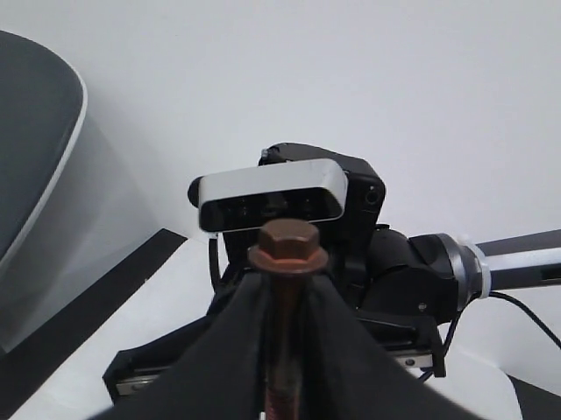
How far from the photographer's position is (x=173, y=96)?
661mm

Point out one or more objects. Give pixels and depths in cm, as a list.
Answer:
- rust-brown bolt (287,248): 10.0 cm

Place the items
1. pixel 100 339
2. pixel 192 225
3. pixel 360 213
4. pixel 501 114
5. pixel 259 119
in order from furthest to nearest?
pixel 192 225, pixel 259 119, pixel 501 114, pixel 100 339, pixel 360 213

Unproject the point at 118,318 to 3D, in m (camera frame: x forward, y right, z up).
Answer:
(0.530, -0.197, -0.155)

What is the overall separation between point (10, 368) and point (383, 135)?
508 mm

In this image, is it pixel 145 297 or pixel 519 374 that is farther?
pixel 519 374

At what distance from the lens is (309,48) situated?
588 mm

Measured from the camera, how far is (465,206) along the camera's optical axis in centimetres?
60.5

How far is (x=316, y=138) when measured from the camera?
0.629 m

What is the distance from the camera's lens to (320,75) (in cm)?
59.7

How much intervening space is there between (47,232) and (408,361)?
2.532 feet

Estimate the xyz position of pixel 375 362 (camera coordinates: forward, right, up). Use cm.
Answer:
(7.6, 1.6, -3.0)

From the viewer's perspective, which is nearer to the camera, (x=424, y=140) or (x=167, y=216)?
(x=424, y=140)

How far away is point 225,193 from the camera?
20.2 cm

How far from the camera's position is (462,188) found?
598mm

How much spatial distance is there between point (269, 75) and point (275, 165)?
0.435 meters

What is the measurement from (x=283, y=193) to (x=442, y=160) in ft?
1.483

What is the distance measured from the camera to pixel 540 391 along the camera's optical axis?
67.2 centimetres
